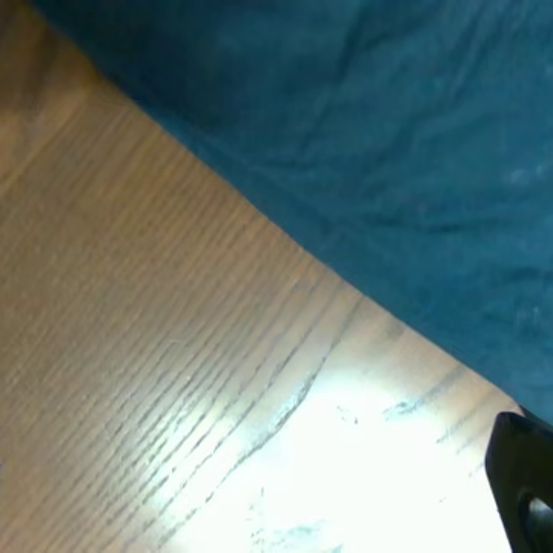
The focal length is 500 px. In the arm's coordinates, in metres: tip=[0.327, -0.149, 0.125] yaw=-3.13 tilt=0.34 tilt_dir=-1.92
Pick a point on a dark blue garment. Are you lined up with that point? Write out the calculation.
Dark blue garment: at (480, 143)
Spot straight below the gripper: (202, 320)
Error right in the image ≈ 0.116 m
Error up in the image ≈ 0.079 m
Image right, in the arm's axes = (cos(yaw), sin(yaw)) = (cos(-3.13), sin(-3.13)) = (-1.000, -0.012)
Image up, in the arm's axes = (-sin(yaw), cos(yaw)) = (0.012, -1.000)
Move = error right × image right + error up × image up = 0.116 × (-1.000, -0.012) + 0.079 × (0.012, -1.000) = (-0.115, -0.080) m
Goal = tip + move = (0.327, -0.149) + (-0.115, -0.080) = (0.212, -0.229) m
Length of the move = √((-0.115)² + (-0.080)²) = 0.140 m
Lined up (within 0.02 m)? 0.140 ≥ 0.02, so no
